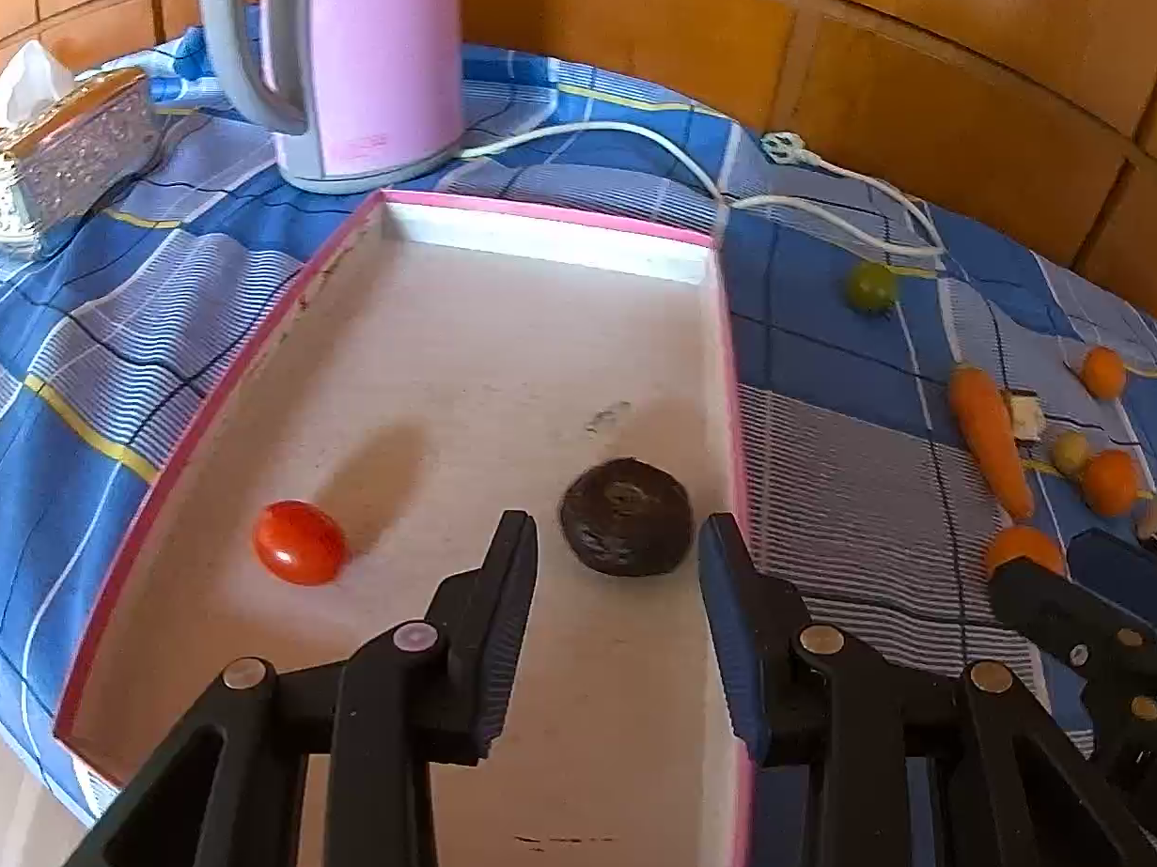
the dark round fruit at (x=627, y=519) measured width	4.2 cm.
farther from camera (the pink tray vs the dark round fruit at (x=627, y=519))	The pink tray.
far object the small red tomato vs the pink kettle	The pink kettle.
